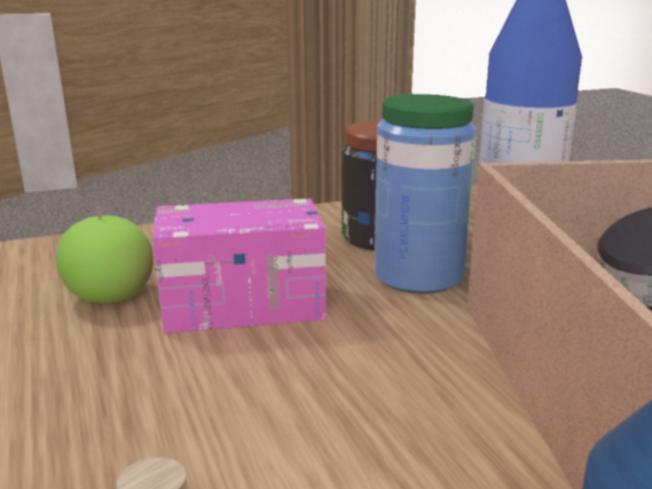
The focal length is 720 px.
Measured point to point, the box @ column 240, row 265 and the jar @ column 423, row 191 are 0.153 m apart.
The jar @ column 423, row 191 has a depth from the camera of 0.561 m.
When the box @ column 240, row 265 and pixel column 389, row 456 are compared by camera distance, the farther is the box @ column 240, row 265.
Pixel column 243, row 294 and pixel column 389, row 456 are 0.187 m apart.
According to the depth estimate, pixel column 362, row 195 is 0.668 m from the camera.
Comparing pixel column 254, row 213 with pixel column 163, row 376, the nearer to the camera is pixel column 163, row 376.
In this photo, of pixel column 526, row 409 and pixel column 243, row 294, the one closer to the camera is pixel column 526, row 409.
